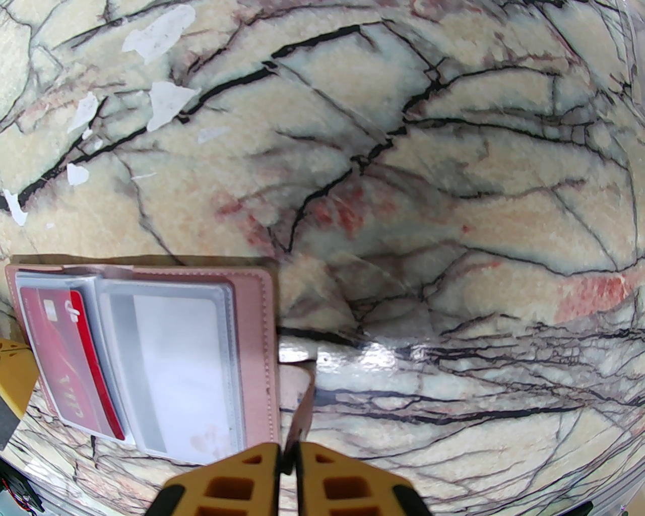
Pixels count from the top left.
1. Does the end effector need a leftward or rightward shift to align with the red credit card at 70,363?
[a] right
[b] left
[b] left
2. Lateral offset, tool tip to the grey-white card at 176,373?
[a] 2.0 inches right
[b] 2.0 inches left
[b] 2.0 inches left
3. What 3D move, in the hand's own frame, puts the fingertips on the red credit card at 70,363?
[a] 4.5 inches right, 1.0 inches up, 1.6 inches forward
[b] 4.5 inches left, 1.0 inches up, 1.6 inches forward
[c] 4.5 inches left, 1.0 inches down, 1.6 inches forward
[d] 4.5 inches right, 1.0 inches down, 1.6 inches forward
[c] 4.5 inches left, 1.0 inches down, 1.6 inches forward
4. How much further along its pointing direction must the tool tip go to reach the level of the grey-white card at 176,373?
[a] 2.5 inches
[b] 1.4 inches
[b] 1.4 inches
